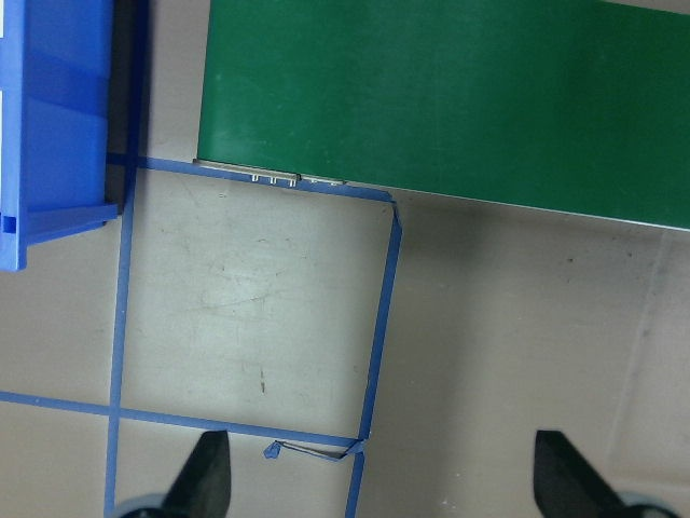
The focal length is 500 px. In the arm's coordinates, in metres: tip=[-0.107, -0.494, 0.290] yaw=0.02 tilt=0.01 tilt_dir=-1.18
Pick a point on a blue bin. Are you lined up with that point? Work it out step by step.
Blue bin: pixel (56, 40)
Going straight down, the gripper lands at: (362, 282)
Error right in the picture ≈ -0.207 m
Error up in the picture ≈ 0.188 m
Picture right, in the arm's axes = (cos(yaw), sin(yaw)) = (cos(0.02), sin(0.02)) = (1.000, 0.020)
Picture up, in the arm's axes = (-sin(yaw), cos(yaw)) = (-0.020, 1.000)
Move = error right * picture right + error up * picture up = -0.207 * (1.000, 0.020) + 0.188 * (-0.020, 1.000) = (-0.211, 0.184) m
Goal = tip + move = (-0.107, -0.494) + (-0.211, 0.184) = (-0.318, -0.310) m
Distance to move = sqrt((-0.211)^2 + 0.184^2) = 0.280 m
Lined up (within 0.02 m)? 0.280 >= 0.02, so no
